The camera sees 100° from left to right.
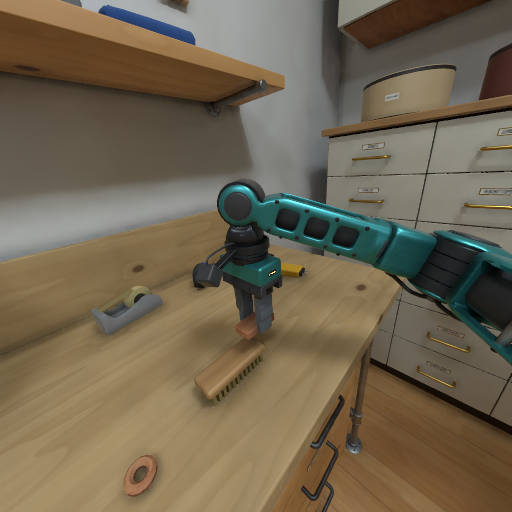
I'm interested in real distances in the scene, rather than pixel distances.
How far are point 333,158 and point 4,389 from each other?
4.285ft

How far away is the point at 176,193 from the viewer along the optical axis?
75.2 centimetres

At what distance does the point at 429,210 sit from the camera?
0.88 m

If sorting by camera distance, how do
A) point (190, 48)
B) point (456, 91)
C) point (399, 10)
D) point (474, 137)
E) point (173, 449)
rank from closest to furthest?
point (173, 449) → point (190, 48) → point (474, 137) → point (399, 10) → point (456, 91)

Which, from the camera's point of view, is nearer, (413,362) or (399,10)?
(399,10)

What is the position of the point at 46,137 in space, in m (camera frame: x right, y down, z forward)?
(-0.488, -0.276, 0.503)

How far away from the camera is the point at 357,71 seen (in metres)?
1.25

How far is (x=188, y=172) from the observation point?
2.515 ft

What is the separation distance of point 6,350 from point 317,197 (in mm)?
1497

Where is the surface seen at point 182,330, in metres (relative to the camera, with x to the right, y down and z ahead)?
(-0.175, 0.177, 0.514)

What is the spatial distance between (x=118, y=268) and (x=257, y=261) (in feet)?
1.66

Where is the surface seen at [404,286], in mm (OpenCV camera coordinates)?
(215, 44, 312)

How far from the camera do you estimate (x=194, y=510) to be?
0.789ft

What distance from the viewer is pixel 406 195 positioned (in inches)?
35.93

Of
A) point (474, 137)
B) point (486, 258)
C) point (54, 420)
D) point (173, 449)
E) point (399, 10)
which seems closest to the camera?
point (486, 258)

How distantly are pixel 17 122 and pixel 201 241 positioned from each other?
20.37 inches

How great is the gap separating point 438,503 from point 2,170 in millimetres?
1701

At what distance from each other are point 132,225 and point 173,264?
0.17 metres

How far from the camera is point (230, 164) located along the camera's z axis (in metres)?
0.89

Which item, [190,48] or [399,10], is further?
[399,10]

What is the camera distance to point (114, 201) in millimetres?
626

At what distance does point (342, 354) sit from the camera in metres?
0.41

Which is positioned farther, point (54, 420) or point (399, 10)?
point (399, 10)
